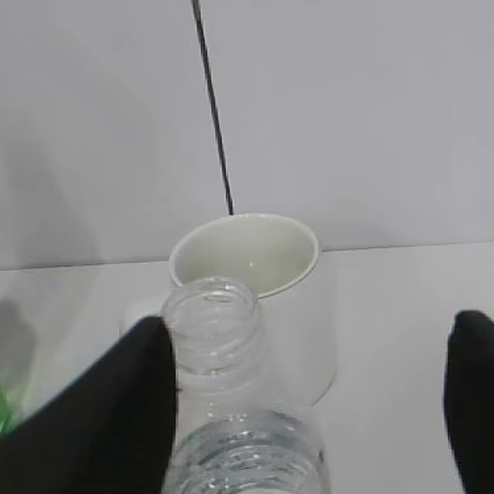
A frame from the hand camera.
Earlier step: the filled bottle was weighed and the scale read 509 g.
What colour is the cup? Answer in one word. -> White
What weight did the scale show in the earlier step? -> The scale showed 509 g.
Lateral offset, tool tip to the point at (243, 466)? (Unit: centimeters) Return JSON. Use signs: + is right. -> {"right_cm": -1.9}
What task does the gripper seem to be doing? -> It seems to be reaching for or handling the open bottle, perhaps to pour from it into the cup.
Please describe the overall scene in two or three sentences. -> A clear, open bottle is in the foreground between two dark gripper fingers, with a white cup just behind it. They are on a white surface in front of a pale wall with a thin dark line running down it. A bit of something green shows at the left edge.
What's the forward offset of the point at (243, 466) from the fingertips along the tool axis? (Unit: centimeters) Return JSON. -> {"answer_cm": 4.3}
